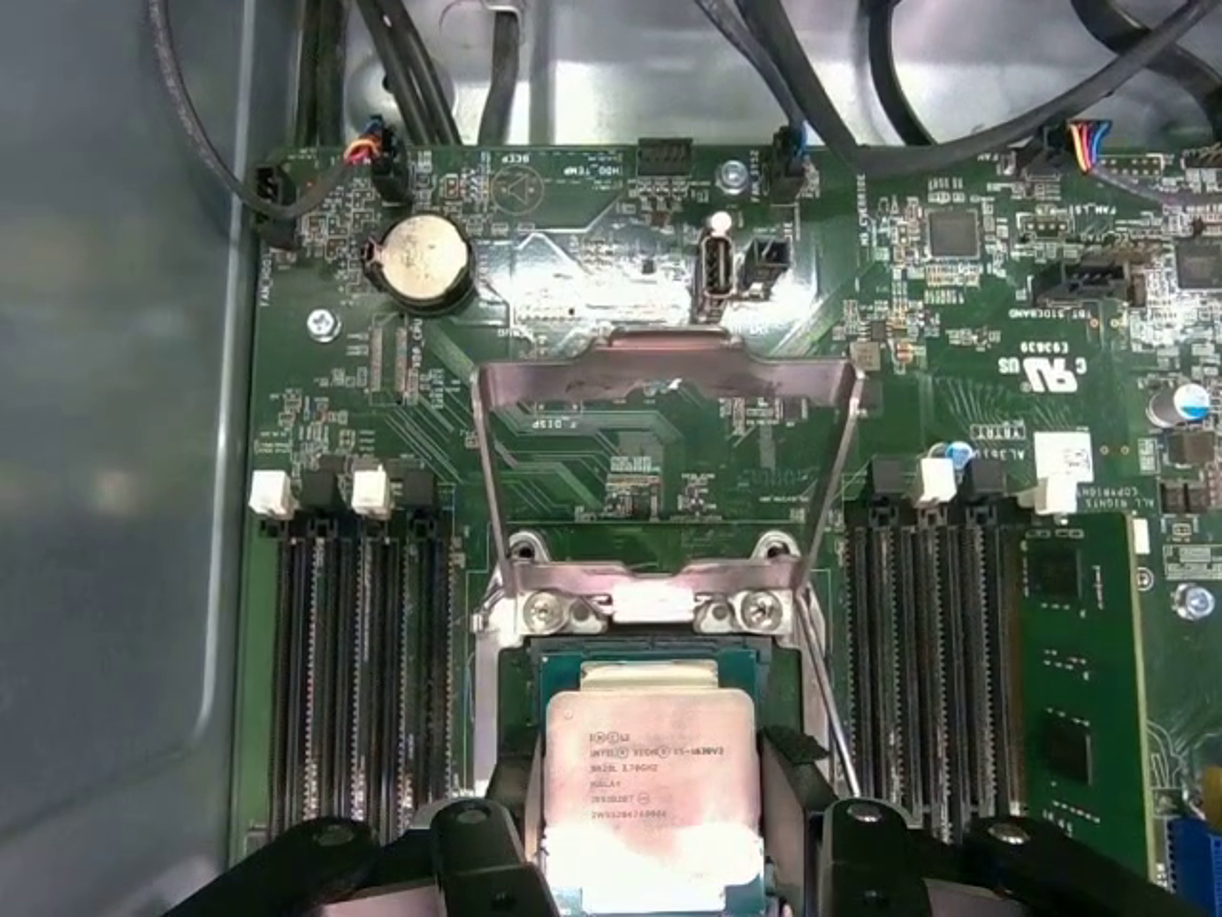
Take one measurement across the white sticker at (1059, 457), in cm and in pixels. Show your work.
Actual size ≈ 1.3 cm
Edge pixels: (1035, 457), (1091, 457)
Size in pixels = 1091 - 1035 = 56 px
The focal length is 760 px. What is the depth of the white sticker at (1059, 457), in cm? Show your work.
Distance = focal length * actual size / size in pixels = 760 * 1.3 / 56 = 17.6 cm
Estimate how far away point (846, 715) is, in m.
0.163
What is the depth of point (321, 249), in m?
0.176
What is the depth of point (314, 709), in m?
0.162
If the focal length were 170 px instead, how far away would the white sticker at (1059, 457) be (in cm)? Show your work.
Distance = focal length * actual size / size in pixels = 170 * 1.3 / 56 = 3.9 cm
